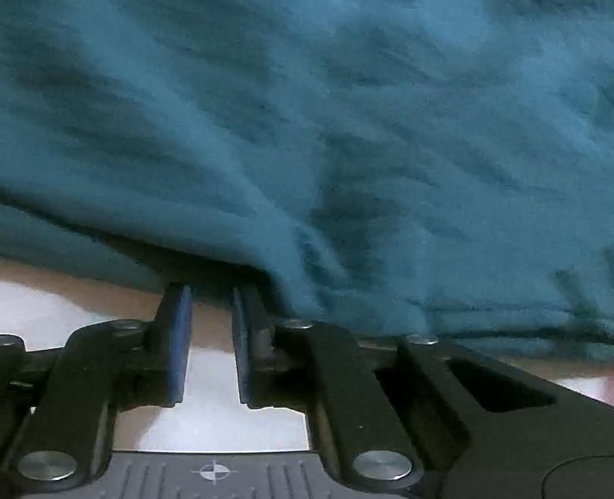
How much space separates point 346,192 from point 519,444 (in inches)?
5.83

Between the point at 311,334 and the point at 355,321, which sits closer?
the point at 311,334

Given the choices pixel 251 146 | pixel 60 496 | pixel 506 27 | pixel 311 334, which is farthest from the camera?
pixel 506 27

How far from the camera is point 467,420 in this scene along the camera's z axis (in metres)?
0.074

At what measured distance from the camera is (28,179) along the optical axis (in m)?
0.172

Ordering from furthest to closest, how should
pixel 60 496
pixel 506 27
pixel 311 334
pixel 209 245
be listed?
pixel 506 27, pixel 209 245, pixel 311 334, pixel 60 496

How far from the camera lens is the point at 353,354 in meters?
0.094

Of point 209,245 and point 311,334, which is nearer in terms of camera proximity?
point 311,334

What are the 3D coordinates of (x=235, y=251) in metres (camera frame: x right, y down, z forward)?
(-0.022, 0.000, 0.171)

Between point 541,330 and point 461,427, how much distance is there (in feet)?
0.507

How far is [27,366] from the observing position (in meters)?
0.081

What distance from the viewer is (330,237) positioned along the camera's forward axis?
205 mm

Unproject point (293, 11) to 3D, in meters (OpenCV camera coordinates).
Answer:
(-0.003, -0.098, 0.222)

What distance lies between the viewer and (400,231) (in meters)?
0.204

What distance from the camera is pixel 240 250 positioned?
17.1 cm

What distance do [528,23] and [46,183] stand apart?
0.779 feet

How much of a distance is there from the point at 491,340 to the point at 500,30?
0.485ft

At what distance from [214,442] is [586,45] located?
25.7cm

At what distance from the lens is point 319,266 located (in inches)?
7.68

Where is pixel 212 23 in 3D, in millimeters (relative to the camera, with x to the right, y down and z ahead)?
(-37, -91, 215)

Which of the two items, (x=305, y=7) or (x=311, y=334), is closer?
(x=311, y=334)

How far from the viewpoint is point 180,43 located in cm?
21.1

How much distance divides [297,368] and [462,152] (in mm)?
153
